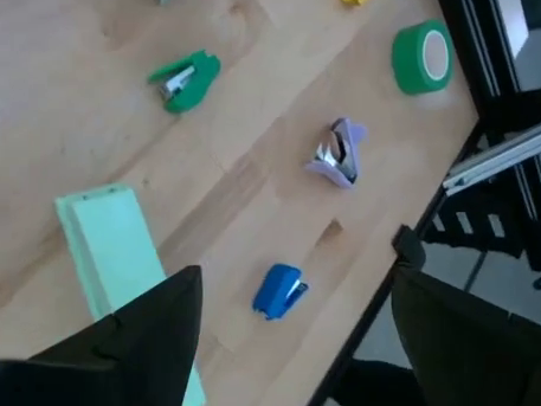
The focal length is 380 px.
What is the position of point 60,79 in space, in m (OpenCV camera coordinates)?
(-0.103, -0.060, 0.185)

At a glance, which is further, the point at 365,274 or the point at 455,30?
the point at 455,30

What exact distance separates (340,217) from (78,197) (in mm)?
198

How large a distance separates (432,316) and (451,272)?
2250mm

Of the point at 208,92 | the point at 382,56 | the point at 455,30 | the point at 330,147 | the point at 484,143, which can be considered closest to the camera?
the point at 208,92

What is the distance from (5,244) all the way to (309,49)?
9.03 inches

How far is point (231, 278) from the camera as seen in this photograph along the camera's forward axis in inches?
9.94

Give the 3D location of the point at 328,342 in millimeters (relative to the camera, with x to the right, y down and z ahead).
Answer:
(47, 115, 313)

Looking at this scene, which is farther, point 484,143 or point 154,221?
point 484,143

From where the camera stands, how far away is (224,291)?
0.817ft

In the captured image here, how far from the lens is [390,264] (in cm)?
35.9

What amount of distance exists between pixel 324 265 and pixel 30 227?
207mm

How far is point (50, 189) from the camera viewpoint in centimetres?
18.4

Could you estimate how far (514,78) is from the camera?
437mm

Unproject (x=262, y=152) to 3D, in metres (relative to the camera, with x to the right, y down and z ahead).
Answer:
(-0.006, -0.034, 0.262)

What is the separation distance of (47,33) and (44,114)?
0.038 meters

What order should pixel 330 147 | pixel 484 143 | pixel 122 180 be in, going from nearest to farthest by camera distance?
pixel 122 180 → pixel 330 147 → pixel 484 143

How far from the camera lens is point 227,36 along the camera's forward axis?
0.789 feet

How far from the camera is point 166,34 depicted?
0.216 m

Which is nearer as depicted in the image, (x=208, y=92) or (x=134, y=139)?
(x=134, y=139)

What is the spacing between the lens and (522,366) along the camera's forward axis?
0.060m

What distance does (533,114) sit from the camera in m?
0.411

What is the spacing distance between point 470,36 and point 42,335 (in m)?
0.447
